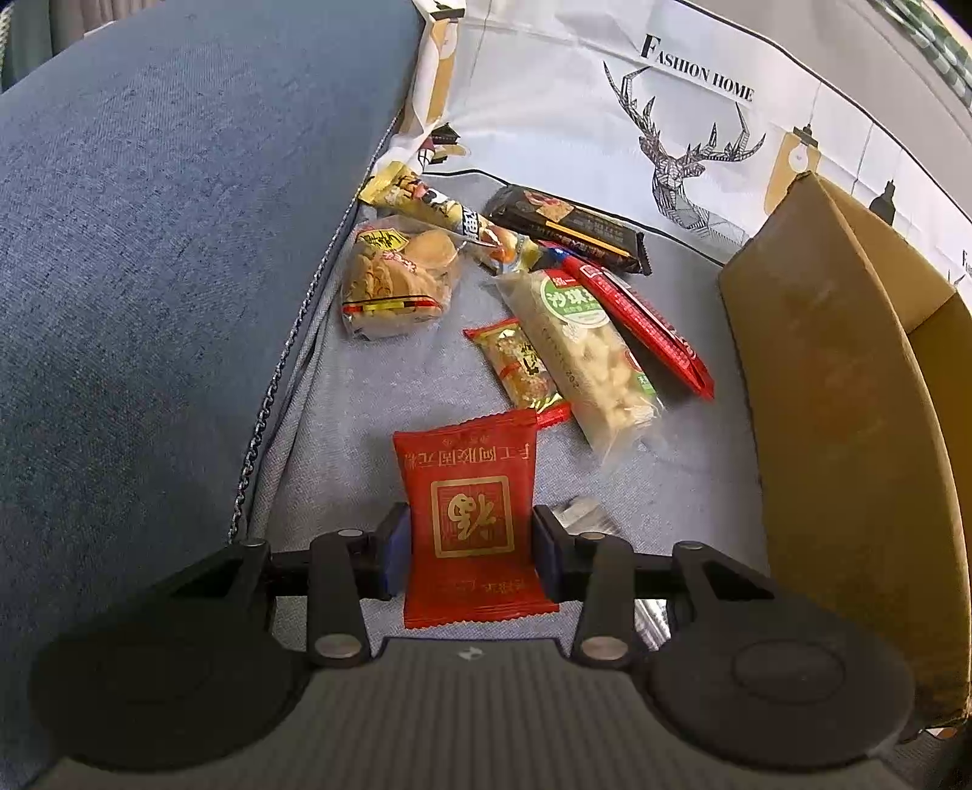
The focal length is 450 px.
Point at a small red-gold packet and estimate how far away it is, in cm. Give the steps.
Pixel: (517, 364)
Edges: (502, 383), (539, 358)
Size in the image = √((539 − 502)² + (383 − 358)²) = 45 px
Physical size ≈ 2.4 cm
Depth = focal length × physical size / size in the image = 450 × 2.4 / 45 = 24.0 cm
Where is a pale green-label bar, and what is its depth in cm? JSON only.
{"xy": [584, 353], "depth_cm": 22.6}
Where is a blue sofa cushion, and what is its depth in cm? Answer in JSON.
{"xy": [151, 243], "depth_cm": 8.6}
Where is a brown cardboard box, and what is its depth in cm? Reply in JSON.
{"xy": [849, 425], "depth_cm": 18.0}
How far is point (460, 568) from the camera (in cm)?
13.8
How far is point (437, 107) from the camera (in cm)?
32.9
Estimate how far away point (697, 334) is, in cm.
29.2
